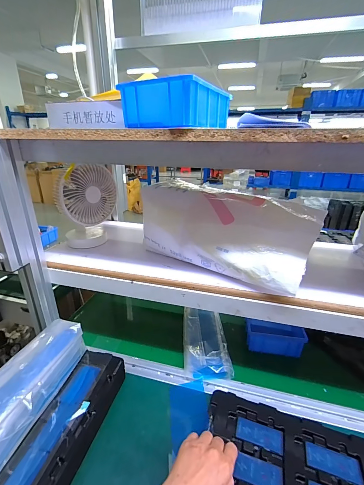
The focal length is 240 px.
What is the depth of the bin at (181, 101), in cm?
43.2
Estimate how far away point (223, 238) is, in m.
0.459
